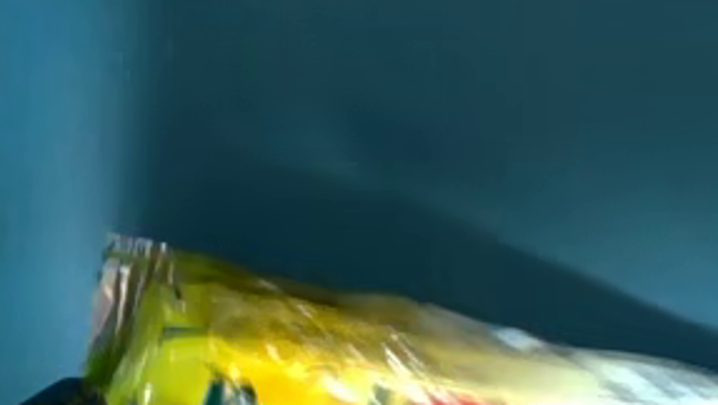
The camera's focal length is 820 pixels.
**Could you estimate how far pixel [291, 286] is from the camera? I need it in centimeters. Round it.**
Somewhere near 13 centimeters.

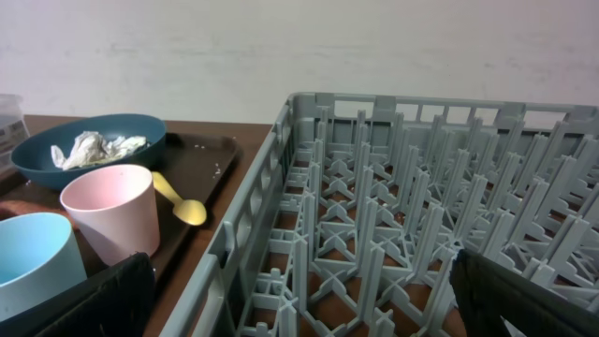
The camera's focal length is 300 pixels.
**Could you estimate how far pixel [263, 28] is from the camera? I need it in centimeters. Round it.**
Somewhere near 54 centimeters.

